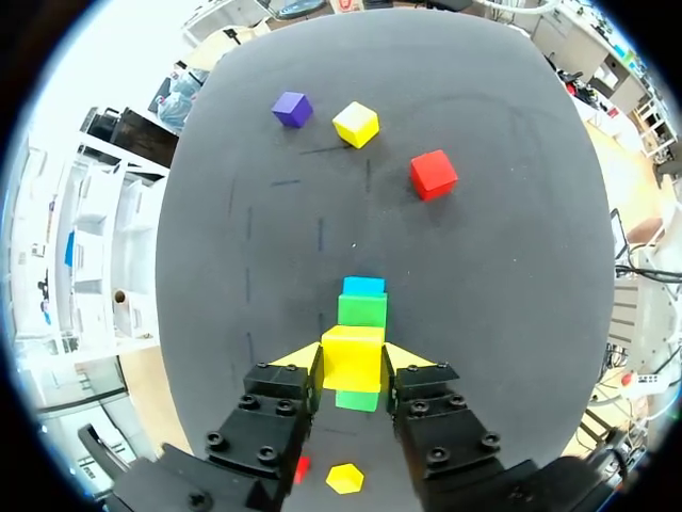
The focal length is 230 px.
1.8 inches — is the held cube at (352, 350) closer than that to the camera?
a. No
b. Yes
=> a
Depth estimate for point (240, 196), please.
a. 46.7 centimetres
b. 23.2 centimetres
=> b
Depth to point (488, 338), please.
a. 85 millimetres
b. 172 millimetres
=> b
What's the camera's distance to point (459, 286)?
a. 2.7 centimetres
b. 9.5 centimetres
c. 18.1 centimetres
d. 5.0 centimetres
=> c
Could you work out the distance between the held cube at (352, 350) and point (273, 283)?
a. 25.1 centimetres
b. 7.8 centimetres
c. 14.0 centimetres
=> c
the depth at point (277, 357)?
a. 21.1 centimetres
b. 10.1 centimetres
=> a
